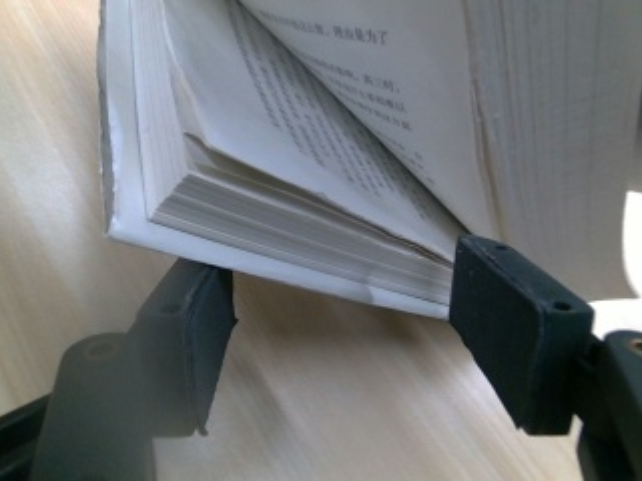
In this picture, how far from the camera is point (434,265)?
13 cm
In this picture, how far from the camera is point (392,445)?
16 cm
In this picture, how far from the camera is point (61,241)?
14 cm
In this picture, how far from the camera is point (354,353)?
17 cm
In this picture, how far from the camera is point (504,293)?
8 cm
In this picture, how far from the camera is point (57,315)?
13 cm
